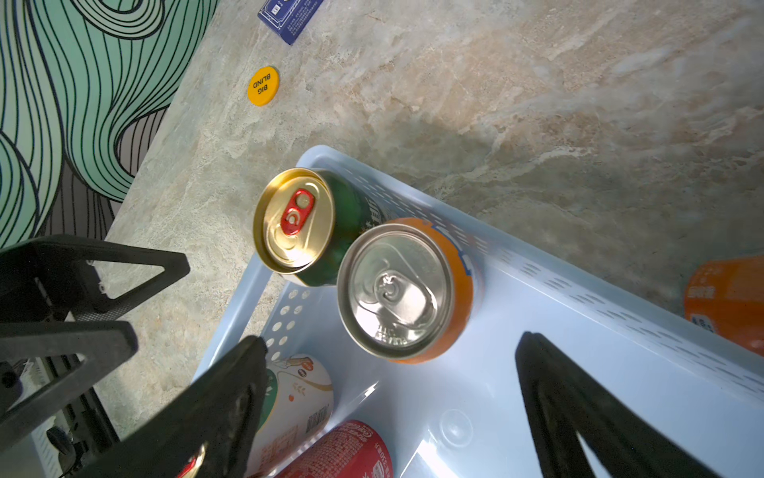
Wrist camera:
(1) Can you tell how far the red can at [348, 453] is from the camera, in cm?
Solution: 18.4
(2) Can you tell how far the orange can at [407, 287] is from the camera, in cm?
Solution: 11.3
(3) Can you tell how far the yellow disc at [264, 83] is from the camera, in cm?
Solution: 36.2
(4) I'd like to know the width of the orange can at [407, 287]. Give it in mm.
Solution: 61
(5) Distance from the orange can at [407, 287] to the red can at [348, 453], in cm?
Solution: 14.3
